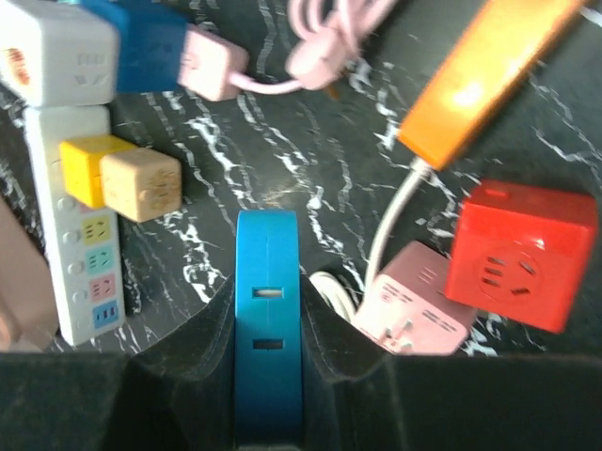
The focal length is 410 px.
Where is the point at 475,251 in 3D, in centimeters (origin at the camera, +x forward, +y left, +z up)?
(22.2, -9.2, -1.4)

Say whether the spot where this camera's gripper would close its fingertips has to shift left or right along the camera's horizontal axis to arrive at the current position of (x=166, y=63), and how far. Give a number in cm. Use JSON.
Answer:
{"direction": "left", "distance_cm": 9.6}

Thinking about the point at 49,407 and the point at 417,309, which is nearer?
the point at 49,407

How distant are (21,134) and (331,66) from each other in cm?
54.7

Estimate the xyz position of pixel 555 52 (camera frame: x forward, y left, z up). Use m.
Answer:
(0.227, -0.136, 0.093)

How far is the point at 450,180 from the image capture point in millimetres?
276

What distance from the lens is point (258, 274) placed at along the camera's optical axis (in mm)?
108

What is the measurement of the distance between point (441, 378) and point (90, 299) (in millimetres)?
552

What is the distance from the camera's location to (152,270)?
495 mm

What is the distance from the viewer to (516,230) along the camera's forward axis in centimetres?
20.8

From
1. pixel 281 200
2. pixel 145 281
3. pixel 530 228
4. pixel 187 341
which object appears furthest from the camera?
pixel 145 281

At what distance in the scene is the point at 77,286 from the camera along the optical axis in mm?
482

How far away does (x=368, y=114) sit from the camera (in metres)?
0.292

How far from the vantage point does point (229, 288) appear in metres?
0.122

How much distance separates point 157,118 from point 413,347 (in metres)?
0.322

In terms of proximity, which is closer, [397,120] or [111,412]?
[111,412]

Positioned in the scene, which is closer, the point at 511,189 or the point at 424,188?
the point at 511,189

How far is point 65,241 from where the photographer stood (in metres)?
0.450

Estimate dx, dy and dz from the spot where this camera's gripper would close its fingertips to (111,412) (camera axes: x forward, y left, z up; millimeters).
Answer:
(-111, 6, 3)

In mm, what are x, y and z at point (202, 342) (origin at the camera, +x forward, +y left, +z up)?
(83, 21, -24)

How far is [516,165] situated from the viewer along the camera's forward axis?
0.831 ft

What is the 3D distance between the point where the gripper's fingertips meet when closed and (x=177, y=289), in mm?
362

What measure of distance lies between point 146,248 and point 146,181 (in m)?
0.143

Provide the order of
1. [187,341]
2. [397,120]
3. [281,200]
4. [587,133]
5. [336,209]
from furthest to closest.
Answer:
1. [281,200]
2. [336,209]
3. [397,120]
4. [587,133]
5. [187,341]

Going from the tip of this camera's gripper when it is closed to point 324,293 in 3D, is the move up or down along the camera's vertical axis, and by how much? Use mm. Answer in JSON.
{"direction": "down", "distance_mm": 36}

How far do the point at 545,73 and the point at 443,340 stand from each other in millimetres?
161

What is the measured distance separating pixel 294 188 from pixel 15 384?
12.46 inches
